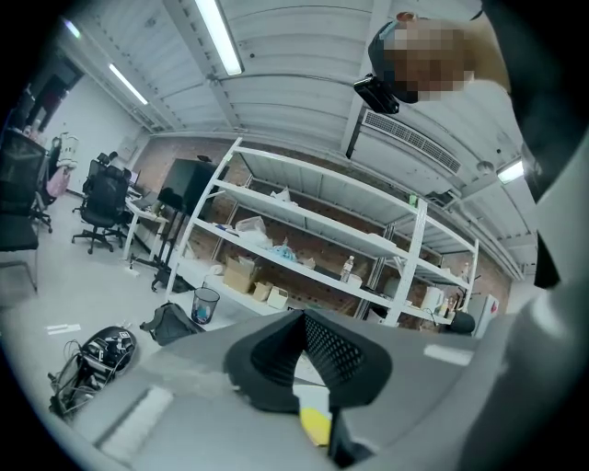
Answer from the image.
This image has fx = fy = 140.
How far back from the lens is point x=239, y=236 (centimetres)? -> around 116 cm
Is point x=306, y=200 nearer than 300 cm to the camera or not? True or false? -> true
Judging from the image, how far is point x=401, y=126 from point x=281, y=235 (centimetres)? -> around 179 cm
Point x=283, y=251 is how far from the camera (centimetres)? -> around 108 cm
